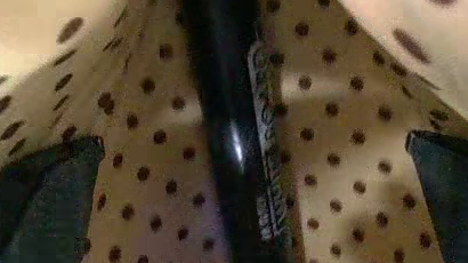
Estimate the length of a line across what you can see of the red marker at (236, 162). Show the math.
Physical size ≈ 1.8 cm
Edges: (211, 166), (278, 156)
Size in the image = √((278 − 211)² + (166 − 156)²) = 68 px
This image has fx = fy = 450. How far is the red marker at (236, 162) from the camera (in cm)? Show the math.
Depth = focal length × physical size / size in the image = 450 × 1.8 / 68 = 11.9 cm
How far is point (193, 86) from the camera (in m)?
0.13
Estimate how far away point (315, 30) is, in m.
0.13
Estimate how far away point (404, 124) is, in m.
0.12
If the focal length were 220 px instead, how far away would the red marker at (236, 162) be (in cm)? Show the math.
Depth = focal length × physical size / size in the image = 220 × 1.8 / 68 = 5.8 cm
